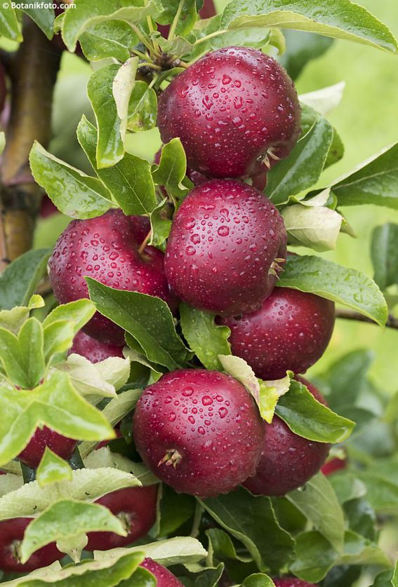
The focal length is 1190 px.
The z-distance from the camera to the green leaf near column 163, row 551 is 61.6 cm.
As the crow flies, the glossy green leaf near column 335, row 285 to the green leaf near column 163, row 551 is 16.9 cm.
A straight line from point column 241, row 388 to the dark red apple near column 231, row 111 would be 14.5 cm long.
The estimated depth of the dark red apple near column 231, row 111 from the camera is 61.0 cm.
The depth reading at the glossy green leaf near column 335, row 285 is 64.6 cm.
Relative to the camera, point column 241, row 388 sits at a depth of 62.8 cm.
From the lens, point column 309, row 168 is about 68.3 cm away.
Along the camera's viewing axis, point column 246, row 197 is 62.2 cm out.
